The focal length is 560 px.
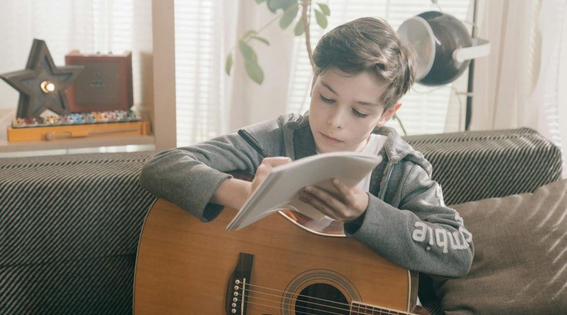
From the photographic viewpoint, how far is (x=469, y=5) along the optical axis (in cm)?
242

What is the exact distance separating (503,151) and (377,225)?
0.62 m

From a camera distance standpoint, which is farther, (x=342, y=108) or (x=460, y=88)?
(x=460, y=88)

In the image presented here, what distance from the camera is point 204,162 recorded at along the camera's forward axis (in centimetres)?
124

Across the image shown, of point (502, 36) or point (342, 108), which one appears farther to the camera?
point (502, 36)

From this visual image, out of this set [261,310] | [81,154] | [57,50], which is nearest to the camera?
[261,310]

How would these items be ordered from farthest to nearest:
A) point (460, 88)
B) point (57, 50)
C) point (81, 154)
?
point (460, 88) > point (57, 50) > point (81, 154)

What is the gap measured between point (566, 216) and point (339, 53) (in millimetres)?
663

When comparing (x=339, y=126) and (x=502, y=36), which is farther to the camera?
(x=502, y=36)

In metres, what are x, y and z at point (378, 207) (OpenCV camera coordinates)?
(0.18, 0.10, 1.08)

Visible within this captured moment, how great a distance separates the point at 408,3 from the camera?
98.3 inches

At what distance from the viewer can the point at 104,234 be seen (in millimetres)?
1271

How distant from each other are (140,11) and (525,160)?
125 cm

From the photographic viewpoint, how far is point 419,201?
3.99ft

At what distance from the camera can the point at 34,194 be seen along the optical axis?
3.92 feet

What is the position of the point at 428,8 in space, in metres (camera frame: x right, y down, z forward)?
(0.65, -0.67, 2.51)

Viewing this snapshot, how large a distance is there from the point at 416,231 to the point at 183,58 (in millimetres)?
1506

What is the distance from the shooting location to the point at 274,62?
7.83 ft

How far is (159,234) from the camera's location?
1171mm

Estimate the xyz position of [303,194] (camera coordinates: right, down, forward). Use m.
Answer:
(0.04, 0.07, 0.99)

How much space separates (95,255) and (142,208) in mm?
150

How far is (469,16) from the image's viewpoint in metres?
2.44

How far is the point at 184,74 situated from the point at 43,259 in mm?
1261
